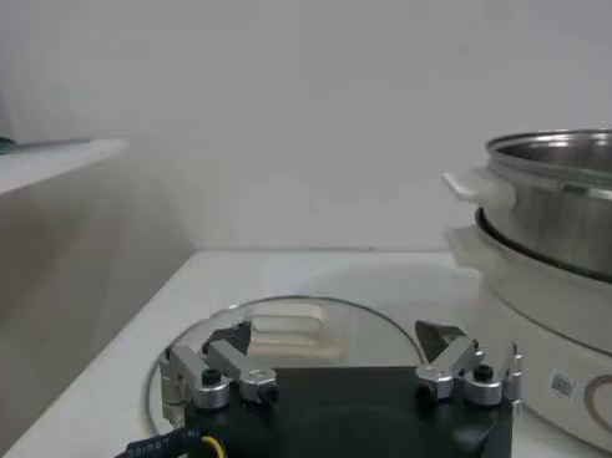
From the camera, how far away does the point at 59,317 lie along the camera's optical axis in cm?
80.8

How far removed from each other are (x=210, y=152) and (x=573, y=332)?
0.56 metres

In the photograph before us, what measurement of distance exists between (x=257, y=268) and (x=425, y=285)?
26.1 centimetres

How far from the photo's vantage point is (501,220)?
1.118 feet

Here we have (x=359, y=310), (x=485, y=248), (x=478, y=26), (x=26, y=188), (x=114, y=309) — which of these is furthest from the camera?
(x=114, y=309)

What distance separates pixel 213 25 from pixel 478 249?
1.648ft

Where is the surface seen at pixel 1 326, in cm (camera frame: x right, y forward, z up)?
(-61.0, 82.2, -19.6)

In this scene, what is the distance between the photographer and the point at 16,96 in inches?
26.36

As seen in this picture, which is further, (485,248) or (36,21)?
(36,21)

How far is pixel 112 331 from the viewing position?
2.649 feet

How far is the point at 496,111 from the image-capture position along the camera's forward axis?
2.037 ft

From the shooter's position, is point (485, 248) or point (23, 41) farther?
point (23, 41)

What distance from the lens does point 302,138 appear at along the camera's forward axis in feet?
2.16

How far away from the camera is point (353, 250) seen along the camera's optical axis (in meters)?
0.71

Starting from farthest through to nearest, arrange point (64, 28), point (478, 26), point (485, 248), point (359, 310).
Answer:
1. point (64, 28)
2. point (478, 26)
3. point (359, 310)
4. point (485, 248)

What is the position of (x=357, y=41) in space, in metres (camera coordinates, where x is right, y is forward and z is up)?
(0.076, 0.604, 0.277)

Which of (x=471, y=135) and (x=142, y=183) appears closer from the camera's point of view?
(x=471, y=135)

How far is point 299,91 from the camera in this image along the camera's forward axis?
2.083 ft

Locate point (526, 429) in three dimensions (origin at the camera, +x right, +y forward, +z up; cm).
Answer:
(18.2, 33.0, -16.6)

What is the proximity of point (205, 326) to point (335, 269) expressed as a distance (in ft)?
0.75

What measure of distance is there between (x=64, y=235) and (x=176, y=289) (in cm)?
29.7

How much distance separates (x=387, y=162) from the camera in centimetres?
66.1

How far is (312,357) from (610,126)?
0.58m
